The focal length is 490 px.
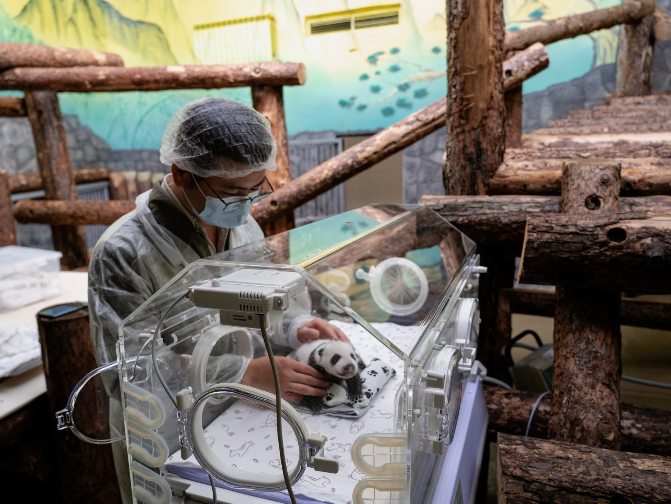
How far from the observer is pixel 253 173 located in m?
1.53

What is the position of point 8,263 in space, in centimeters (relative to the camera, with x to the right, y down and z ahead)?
(-197, 7, 296)

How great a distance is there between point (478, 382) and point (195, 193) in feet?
4.45

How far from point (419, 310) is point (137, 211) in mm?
942

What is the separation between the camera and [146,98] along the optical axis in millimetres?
8430

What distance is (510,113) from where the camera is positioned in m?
4.21

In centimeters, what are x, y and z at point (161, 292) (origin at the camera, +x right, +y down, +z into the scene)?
(-42, 10, 119)

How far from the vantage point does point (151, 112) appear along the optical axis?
8413 mm

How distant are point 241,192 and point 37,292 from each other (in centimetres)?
227

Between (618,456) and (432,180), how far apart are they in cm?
597

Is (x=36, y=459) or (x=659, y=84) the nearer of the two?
(x=36, y=459)

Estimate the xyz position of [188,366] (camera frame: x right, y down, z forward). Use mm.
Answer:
(-345, 268, 1150)

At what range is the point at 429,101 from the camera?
6.87m

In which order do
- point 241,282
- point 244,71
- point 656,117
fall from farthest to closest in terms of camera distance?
point 656,117 > point 244,71 > point 241,282

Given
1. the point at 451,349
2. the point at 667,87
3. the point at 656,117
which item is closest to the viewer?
the point at 451,349

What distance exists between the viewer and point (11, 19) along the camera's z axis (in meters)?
7.50

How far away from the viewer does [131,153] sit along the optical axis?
868 cm

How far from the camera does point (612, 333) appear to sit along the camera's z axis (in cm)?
188

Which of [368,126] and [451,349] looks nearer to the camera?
[451,349]

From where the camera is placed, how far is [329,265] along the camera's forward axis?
140 centimetres

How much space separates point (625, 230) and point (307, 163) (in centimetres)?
627

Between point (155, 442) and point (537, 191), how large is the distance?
2.30 m

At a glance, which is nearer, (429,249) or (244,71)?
(429,249)
